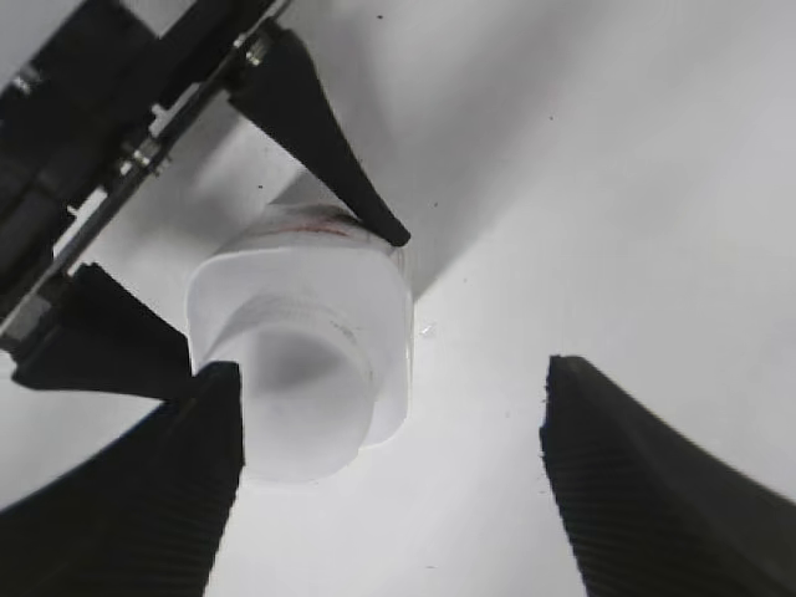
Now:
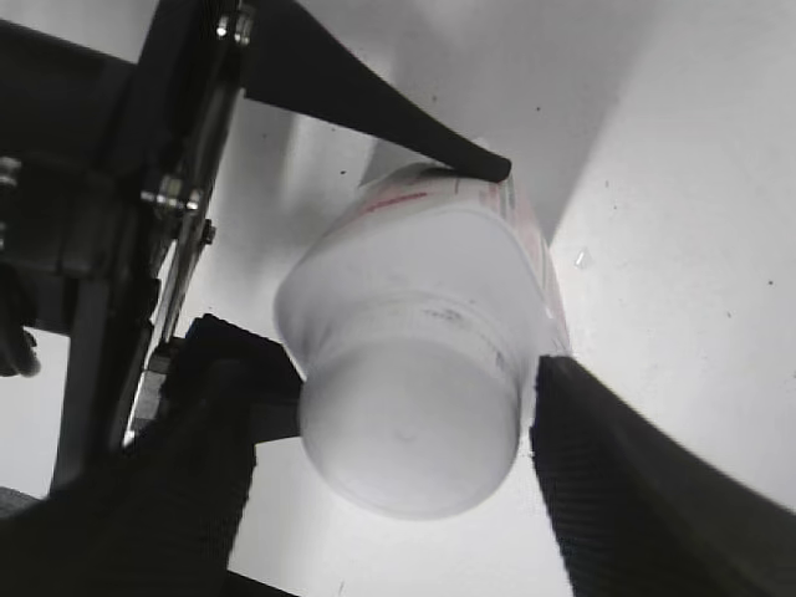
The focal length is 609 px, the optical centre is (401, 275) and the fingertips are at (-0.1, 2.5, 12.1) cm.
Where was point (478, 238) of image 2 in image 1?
[381, 279]
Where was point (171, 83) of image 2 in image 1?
[179, 64]
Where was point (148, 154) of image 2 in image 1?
[137, 115]
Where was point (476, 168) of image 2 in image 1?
[385, 230]
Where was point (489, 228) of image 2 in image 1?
[390, 278]
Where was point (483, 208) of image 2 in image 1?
[389, 262]
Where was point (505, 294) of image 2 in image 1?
[386, 329]
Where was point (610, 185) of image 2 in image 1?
[466, 282]
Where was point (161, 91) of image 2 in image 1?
[169, 66]
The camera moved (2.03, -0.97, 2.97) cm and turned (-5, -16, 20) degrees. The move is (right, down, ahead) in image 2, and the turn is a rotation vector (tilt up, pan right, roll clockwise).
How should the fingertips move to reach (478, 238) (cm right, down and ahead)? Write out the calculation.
Match in image 1: (381, 279)
Lens distortion: small
With the camera's turn undone = (381, 279) rotated by (5, 16, -20) degrees = (544, 202)
Parallax in x = 544 - 478 = 66 px
Pixels from centre = 544 - 401 = 143 px
Depth = (focal length * move right - pixels from centre * move ahead) / parallax = (609 * 2.03 - 143 * 2.97) / 66 = (1236.27 - 424.71) / 66 = 811.56 / 66 = 12.3 cm
Right of the camera = (x - centre x) * depth / focal length = (478 - 401) * 12.3 / 609 = 1.6 cm
Down from the camera = (y - centre y) * depth / focal length = (238 - 275) * 12.3 / 609 = -0.7 cm
Offset = (right, down, depth) - fingertips = (1.6, -0.7, 12.3) - (-0.1, 2.5, 12.1) = (1.7, -3.2, 0.2) cm
Would closing now pinch that exact spot? no
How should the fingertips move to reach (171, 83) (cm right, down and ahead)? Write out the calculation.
Match in image 1: (179, 64)
Lens distortion: small
With the camera's turn undone = (179, 64) rotated by (5, 16, -20) degrees = (288, 79)
Parallax in x = 288 - 171 = 117 px
Pixels from centre = 288 - 401 = -113 px
Depth = (focal length * move right - pixels from centre * move ahead) / parallax = (609 * 2.03 - (-113) * 2.97) / 117 = (1236.27 - (-335.61)) / 117 = 1571.88 / 117 = 13.4 cm
Right of the camera = (x - centre x) * depth / focal length = (171 - 401) * 13.4 / 609 = -5.1 cm
Down from the camera = (y - centre y) * depth / focal length = (83 - 275) * 13.4 / 609 = -4.2 cm
Offset = (right, down, depth) - fingertips = (-5.1, -4.2, 13.4) - (-0.1, 2.5, 12.1) = (-5.0, -6.7, 1.3) cm
Would closing now pinch that exact spot? no
